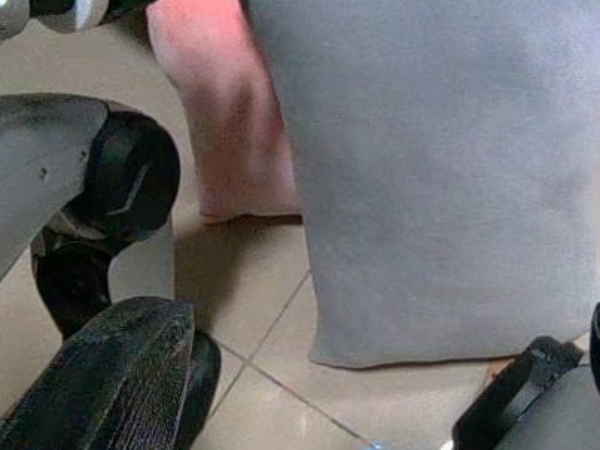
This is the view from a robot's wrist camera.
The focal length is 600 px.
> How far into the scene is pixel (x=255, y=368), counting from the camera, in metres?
0.625
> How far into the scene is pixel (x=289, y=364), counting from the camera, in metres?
0.618
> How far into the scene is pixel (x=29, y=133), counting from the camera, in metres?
0.330
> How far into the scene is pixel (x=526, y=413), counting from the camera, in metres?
0.217
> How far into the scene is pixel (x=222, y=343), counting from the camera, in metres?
0.641
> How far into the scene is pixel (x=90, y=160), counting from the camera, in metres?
0.374
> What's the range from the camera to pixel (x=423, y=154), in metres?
0.376
